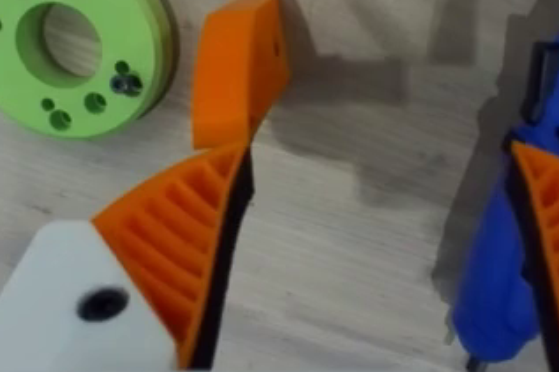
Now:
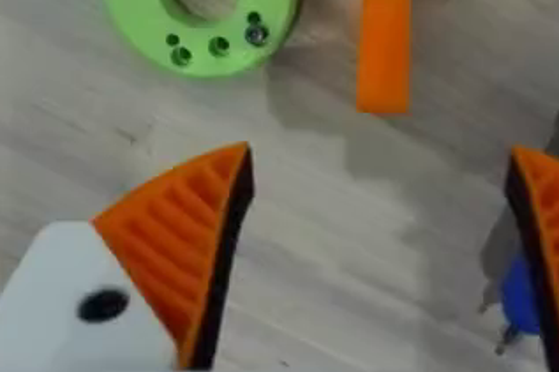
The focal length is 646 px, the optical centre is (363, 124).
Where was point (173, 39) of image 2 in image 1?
[48, 103]
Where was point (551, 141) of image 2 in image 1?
[477, 144]
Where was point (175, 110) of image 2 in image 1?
[79, 174]
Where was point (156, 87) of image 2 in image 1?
[52, 156]
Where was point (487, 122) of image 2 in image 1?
[402, 134]
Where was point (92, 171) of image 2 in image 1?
[14, 250]
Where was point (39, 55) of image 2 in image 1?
out of view
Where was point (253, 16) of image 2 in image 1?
[120, 66]
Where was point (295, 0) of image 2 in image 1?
[166, 42]
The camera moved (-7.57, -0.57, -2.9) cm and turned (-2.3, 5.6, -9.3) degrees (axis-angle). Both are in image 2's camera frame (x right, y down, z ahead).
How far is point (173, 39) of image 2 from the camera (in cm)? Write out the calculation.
Same point in image 1: (48, 103)
Lens distortion: small
With the camera's turn undone = (48, 103) rotated by (2.3, -5.6, 9.3) degrees = (-25, 16)
Shift in x = -25 − 173 = -198 px
Pixels from centre = -25 − 363 = -388 px
Depth = (focal length × move right − pixels from centre × move ahead) / shift = (646 × (-7.57) − (-388) × (-2.9)) / (-198) = (-4890.22 − 1125.2) / (-198) = -6015.42 / (-198) = 30.4 cm
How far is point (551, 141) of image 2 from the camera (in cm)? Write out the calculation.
Same point in image 1: (477, 144)
Lens distortion: small
With the camera's turn undone = (477, 144) rotated by (2.3, -5.6, 9.3) degrees = (410, 131)
Shift in x = 410 − 551 = -141 px
Pixels from centre = 410 − 363 = 47 px
Depth = (focal length × move right − pixels from centre × move ahead) / shift = (646 × (-7.57) − 47 × (-2.9)) / (-141) = (-4890.22 − (-136.3)) / (-141) = -4753.92 / (-141) = 33.7 cm
